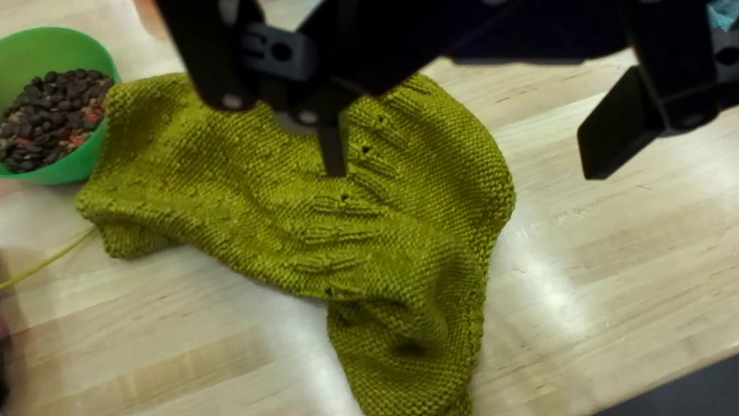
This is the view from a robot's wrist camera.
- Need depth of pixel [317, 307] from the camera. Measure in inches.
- Around 12.5 inches
